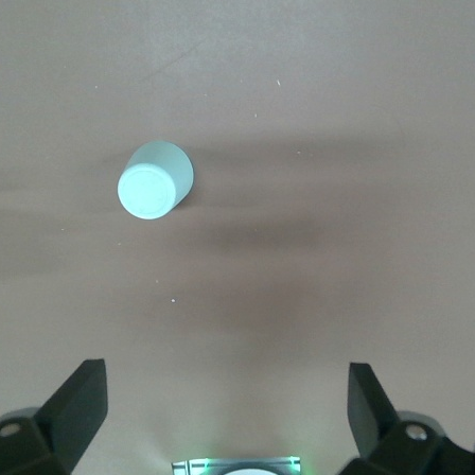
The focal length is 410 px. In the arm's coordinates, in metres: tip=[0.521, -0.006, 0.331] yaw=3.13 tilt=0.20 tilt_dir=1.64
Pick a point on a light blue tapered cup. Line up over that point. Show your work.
Light blue tapered cup: at (156, 178)
Spot straight below the gripper: (242, 185)
Error right in the image ~ -0.081 m
Error up in the image ~ 0.027 m
Image right, in the arm's axes = (cos(yaw), sin(yaw)) = (cos(3.13), sin(3.13)) = (-1.000, 0.012)
Image up, in the arm's axes = (-sin(yaw), cos(yaw)) = (-0.012, -1.000)
Move = error right * image right + error up * image up = -0.081 * (-1.000, 0.012) + 0.027 * (-0.012, -1.000) = (0.081, -0.028) m
Target = tip + move = (0.521, -0.006) + (0.081, -0.028) = (0.602, -0.034) m
Length of the move = sqrt(0.081**2 + (-0.028)**2) = 0.086 m
Lined up before moving (within 0.02 m)? 0.086 >= 0.02, so no
